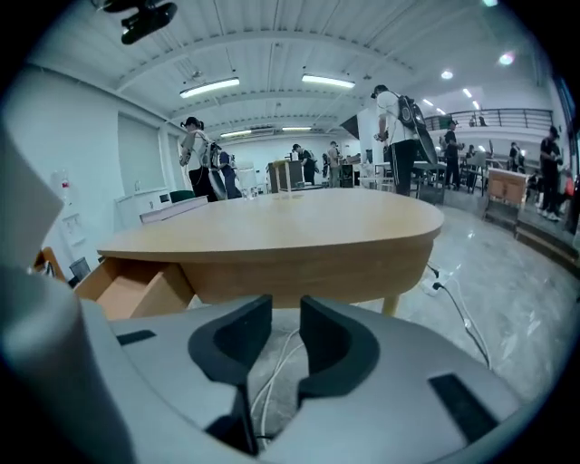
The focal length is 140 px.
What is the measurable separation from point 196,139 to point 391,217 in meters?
2.18

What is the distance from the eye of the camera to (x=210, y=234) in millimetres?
180

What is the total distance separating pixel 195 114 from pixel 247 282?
4975 millimetres

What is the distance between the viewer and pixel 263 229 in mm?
174

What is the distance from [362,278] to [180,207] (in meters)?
0.59

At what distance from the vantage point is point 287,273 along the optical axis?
0.17m

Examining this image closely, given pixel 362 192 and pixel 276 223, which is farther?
pixel 362 192

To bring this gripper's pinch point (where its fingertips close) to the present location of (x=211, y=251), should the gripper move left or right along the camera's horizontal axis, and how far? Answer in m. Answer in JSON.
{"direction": "left", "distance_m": 0.073}

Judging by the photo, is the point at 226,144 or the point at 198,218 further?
the point at 226,144

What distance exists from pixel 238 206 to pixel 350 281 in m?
0.34

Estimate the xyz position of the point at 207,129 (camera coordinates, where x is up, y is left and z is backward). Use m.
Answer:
(3.599, 2.923, -3.840)

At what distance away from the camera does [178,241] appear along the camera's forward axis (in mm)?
165

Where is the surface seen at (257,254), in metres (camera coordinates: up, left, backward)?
(-0.024, 0.029, -0.127)

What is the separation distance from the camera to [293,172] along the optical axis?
5.943ft

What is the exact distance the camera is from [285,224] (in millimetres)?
187

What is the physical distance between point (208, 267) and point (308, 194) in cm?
37.6

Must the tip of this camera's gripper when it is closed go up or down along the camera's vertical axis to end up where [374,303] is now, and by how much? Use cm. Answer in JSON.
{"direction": "down", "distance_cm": 28.3}

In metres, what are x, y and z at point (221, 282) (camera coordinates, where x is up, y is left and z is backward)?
(-0.080, 0.101, -0.187)

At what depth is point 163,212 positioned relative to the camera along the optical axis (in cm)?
36.3

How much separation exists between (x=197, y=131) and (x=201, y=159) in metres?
0.41

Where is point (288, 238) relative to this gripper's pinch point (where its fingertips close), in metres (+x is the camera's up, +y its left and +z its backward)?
(0.043, -0.007, -0.035)

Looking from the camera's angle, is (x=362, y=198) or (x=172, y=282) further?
(x=362, y=198)

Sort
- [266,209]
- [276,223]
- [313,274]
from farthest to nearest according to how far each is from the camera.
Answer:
1. [266,209]
2. [276,223]
3. [313,274]

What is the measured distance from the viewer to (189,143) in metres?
1.37

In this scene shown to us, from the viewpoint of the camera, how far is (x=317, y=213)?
0.729ft

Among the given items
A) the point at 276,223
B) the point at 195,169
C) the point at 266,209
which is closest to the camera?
the point at 276,223

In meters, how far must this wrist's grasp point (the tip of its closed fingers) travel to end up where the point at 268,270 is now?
0.06
